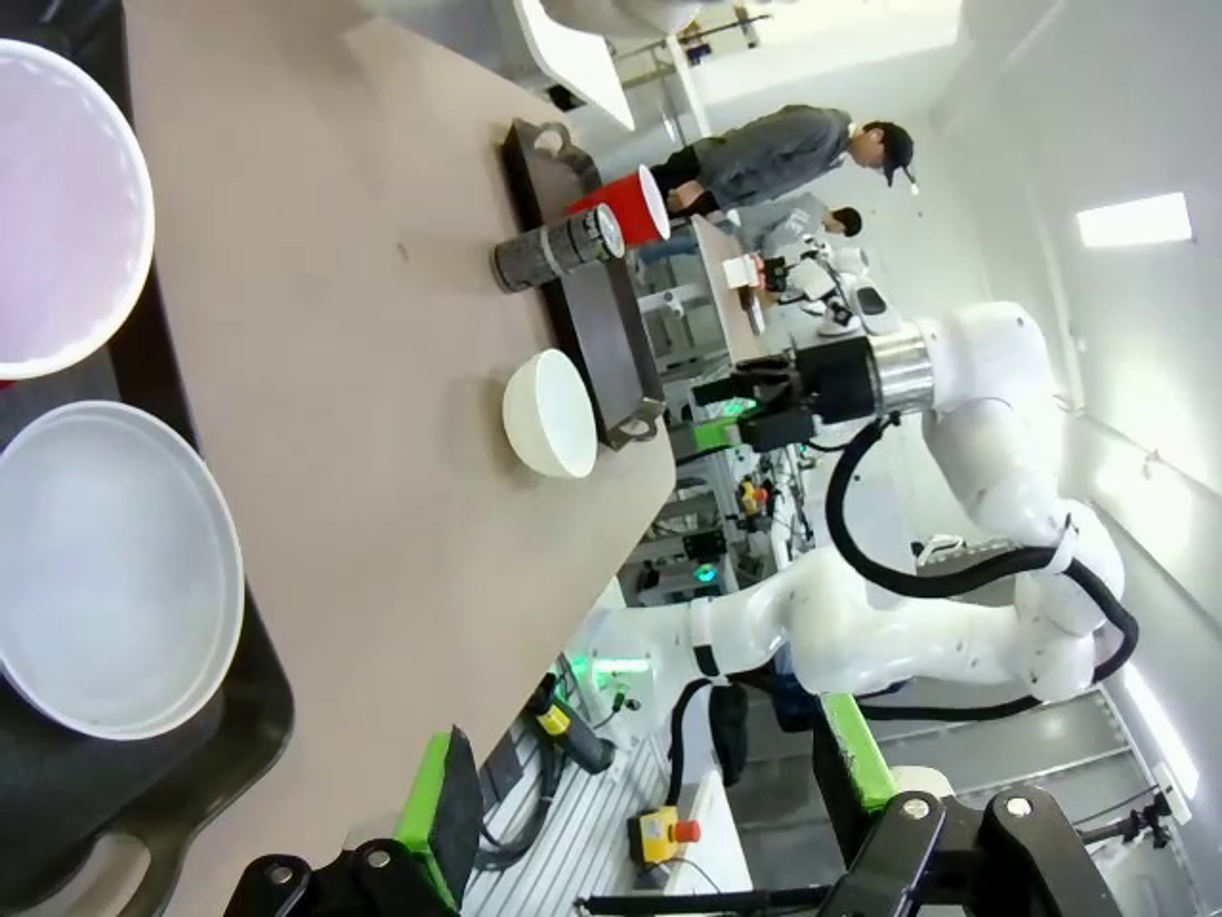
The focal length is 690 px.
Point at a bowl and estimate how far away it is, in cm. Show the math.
Location: (545, 409)
Opposite edges: (532, 360), (565, 475)
Size in the image = √((565 - 532)² + (475 - 360)²) = 120 px
True size ≈ 10.2 cm
Distance = focal length × true size / size in the image = 690 × 10.2 / 120 = 58.6 cm
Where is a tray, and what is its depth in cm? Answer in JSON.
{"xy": [73, 788], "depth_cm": 19.8}
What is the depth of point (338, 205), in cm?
44.7
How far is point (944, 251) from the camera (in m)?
3.81
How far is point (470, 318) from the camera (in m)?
0.60
